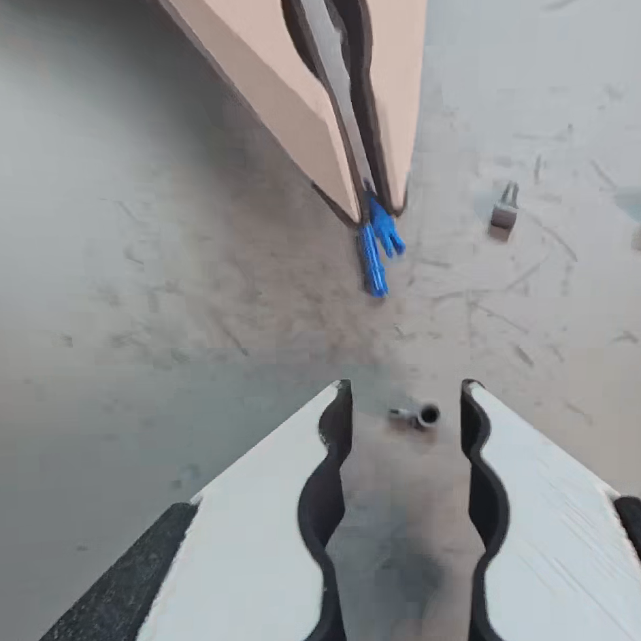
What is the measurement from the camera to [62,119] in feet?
0.699

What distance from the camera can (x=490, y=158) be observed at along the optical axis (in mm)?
202

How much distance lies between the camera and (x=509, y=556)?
0.073 m

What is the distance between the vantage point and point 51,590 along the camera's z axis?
148 mm

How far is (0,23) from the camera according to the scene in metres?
0.230

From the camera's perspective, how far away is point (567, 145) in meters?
0.204

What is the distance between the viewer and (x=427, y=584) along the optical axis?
0.463 ft

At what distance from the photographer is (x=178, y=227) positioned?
0.195 metres

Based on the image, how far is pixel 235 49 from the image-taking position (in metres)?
0.133
